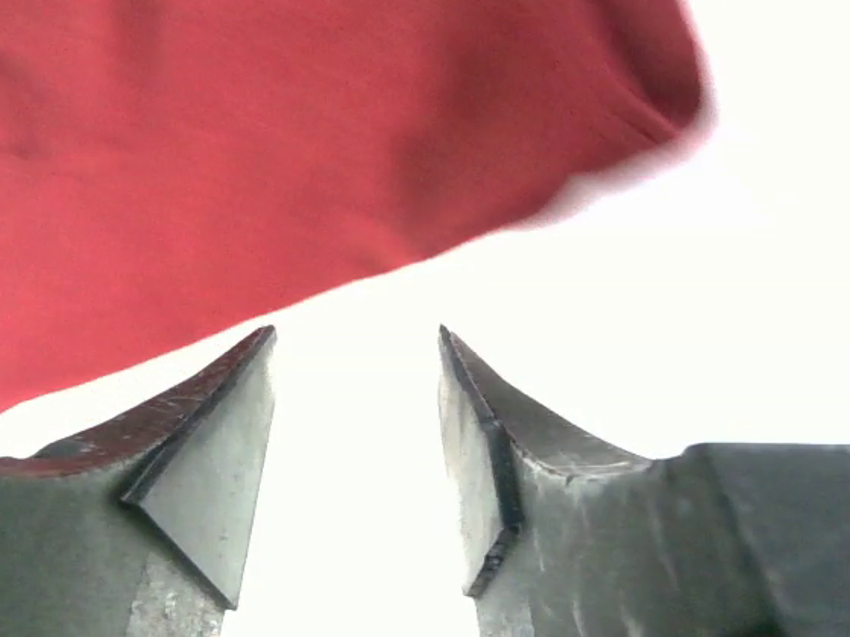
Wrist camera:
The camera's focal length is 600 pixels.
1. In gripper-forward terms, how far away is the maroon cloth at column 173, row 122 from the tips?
0.095 m
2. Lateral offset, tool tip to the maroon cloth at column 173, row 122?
left by 0.068 m
